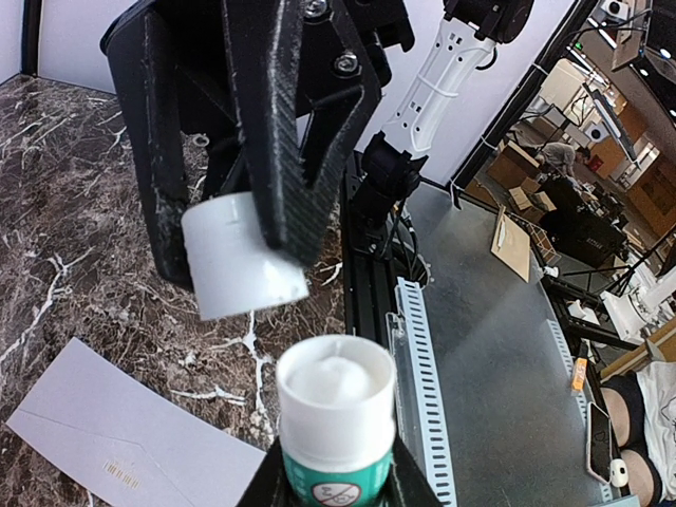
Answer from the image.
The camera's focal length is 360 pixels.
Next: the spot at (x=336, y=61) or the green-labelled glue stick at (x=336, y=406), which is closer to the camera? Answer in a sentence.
The nearer one is the green-labelled glue stick at (x=336, y=406).
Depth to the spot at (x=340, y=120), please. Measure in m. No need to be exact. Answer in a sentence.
That's 0.09 meters.
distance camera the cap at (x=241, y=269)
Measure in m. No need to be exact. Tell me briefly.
Looks like 0.07 meters.
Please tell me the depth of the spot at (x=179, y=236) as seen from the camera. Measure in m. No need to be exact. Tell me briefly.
Close to 0.07 meters.
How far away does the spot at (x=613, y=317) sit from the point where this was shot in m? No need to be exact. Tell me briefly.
0.73 meters, roughly.
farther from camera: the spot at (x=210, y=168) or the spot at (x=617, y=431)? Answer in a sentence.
It would be the spot at (x=617, y=431).
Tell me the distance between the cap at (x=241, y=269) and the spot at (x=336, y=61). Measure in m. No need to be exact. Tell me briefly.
Approximately 0.07 meters.
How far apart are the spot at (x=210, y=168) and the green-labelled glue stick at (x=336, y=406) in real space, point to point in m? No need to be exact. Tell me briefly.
Estimated: 0.09 meters.
